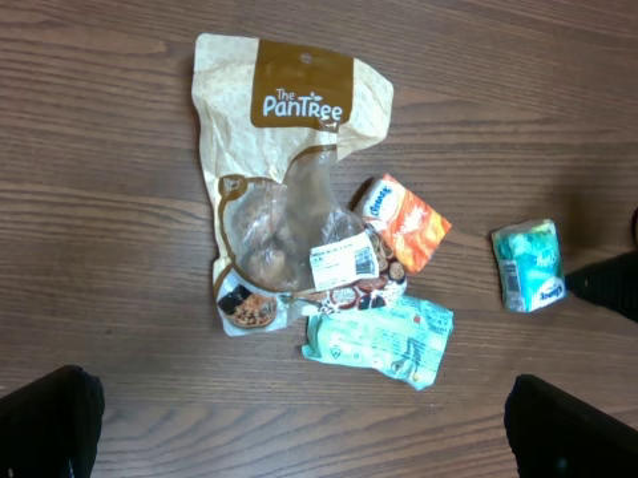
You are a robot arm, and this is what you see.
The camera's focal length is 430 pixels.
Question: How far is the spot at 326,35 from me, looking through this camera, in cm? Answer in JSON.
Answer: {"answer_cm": 36.6}

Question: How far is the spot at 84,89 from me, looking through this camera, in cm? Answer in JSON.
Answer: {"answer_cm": 31.0}

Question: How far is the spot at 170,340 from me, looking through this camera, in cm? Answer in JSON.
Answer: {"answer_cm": 32.6}

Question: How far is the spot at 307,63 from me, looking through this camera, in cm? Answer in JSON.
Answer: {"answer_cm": 29.4}

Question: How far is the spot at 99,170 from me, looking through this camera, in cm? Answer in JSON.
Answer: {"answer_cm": 31.2}

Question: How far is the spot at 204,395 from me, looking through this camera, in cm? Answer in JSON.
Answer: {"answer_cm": 33.3}

